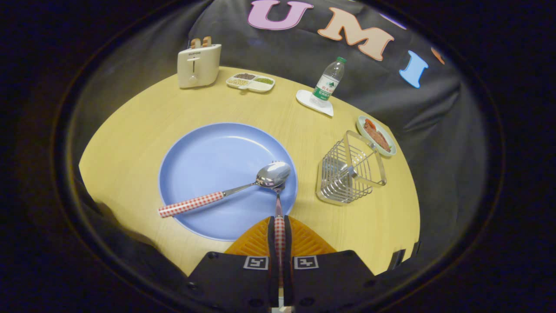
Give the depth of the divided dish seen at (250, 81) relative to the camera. 15.7 inches.
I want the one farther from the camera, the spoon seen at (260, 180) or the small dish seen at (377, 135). The small dish.
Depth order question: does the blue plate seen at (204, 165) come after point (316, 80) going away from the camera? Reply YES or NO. NO.
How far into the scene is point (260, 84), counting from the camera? 15.7 inches.
